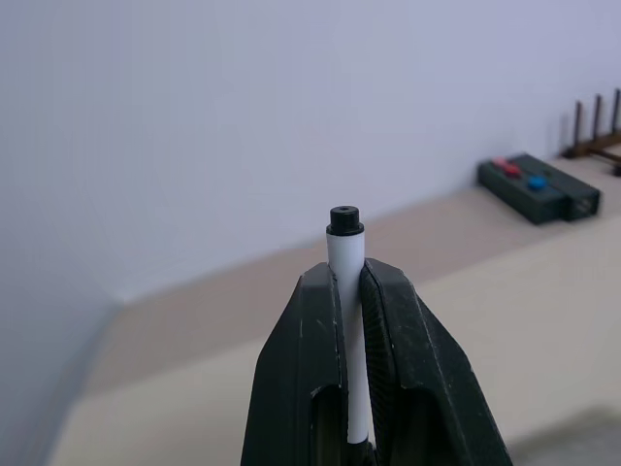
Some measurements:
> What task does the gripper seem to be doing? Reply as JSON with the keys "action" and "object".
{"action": "holding", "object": "white marker with a black end"}
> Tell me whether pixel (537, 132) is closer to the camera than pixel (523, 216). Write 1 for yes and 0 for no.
0
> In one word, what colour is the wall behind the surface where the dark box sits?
White
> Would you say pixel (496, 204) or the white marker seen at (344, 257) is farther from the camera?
pixel (496, 204)
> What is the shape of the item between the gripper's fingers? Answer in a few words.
A long, thin cylinder
